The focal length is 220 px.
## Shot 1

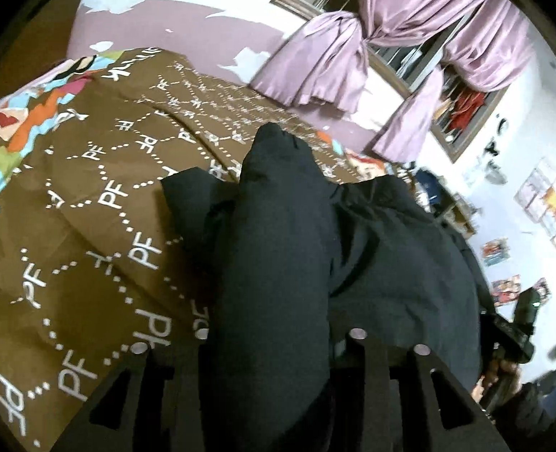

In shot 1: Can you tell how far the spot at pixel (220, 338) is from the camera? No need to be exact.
8 cm
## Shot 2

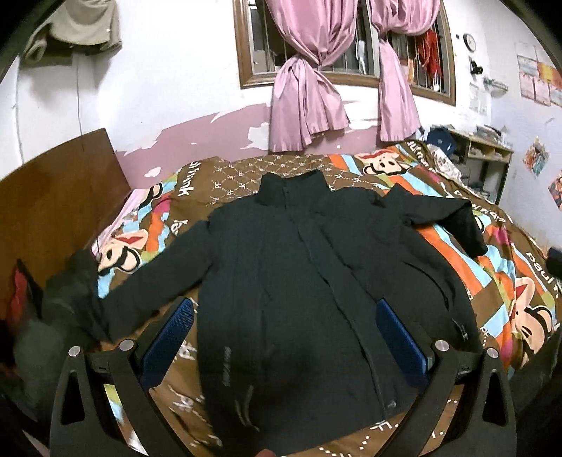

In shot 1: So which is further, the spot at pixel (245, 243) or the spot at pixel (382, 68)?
The spot at pixel (382, 68)
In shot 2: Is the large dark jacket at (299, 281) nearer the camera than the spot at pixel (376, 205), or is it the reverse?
The large dark jacket at (299, 281)
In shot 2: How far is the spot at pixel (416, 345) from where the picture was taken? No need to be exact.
6 cm
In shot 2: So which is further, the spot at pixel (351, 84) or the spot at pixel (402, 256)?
The spot at pixel (351, 84)
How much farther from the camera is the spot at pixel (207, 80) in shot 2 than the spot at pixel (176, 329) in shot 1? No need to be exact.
71 cm
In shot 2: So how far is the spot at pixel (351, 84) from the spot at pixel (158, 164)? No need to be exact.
116 cm
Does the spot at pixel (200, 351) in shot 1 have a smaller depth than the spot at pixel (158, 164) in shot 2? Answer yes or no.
Yes
